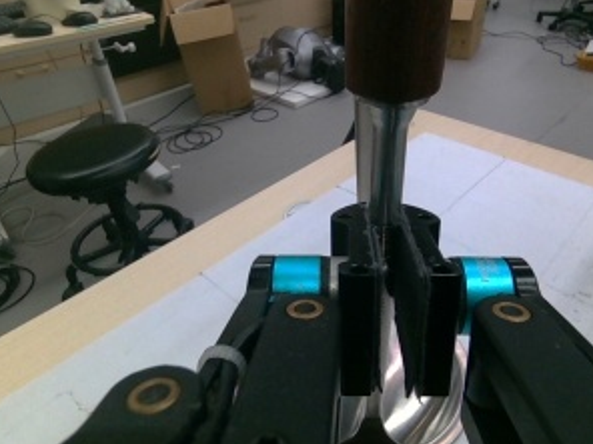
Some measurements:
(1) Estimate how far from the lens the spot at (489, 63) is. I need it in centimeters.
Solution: 261.4
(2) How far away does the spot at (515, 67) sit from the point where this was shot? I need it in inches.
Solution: 99.8
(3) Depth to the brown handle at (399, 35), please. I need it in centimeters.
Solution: 7.9
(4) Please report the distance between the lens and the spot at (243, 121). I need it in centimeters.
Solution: 227.7
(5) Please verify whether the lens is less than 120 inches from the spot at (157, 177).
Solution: yes
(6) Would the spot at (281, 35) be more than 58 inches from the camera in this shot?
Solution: yes
